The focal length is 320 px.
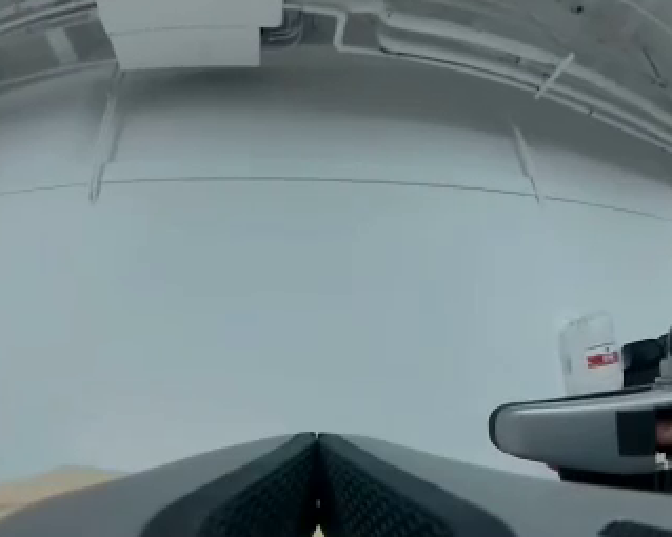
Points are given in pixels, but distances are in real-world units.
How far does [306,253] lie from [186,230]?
59.9 cm

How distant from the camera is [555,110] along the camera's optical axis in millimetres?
2370

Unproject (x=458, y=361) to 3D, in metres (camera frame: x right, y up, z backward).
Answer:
(0.583, -0.437, -1.435)

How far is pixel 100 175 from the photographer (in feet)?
4.824

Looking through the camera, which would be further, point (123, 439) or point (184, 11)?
point (184, 11)

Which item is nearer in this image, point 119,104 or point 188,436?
point 188,436

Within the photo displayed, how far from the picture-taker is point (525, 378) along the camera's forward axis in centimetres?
146.1

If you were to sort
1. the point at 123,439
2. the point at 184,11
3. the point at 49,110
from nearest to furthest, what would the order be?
the point at 123,439
the point at 184,11
the point at 49,110

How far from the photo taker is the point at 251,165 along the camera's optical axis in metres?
1.640

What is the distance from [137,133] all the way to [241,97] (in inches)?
26.81

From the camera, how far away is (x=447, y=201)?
176.7 cm

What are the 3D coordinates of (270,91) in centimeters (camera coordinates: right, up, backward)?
(-41.2, 115.9, -190.2)

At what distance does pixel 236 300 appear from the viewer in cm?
136.5

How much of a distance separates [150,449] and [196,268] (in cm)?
81.9

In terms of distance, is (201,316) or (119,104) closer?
(201,316)

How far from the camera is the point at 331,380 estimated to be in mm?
1310

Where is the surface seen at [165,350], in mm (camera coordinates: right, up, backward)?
(-730, -353, -1231)

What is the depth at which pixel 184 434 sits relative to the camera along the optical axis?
112.1cm

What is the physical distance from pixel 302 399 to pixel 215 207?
3.298 ft

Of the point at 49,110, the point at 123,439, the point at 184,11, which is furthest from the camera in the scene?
the point at 49,110

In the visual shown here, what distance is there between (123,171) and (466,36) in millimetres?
2045

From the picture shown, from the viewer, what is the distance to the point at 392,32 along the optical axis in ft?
5.078

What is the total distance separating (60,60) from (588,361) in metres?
3.778
